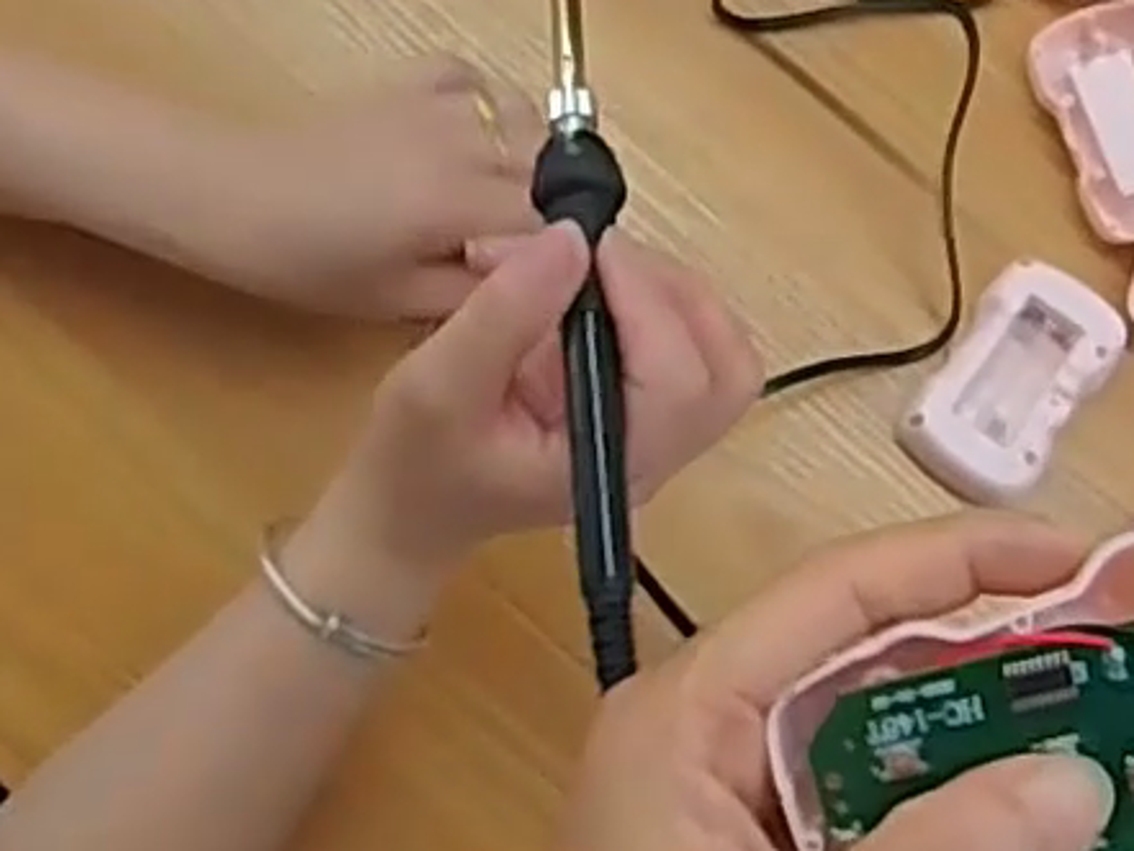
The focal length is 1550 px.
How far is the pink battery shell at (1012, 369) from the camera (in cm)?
55.9
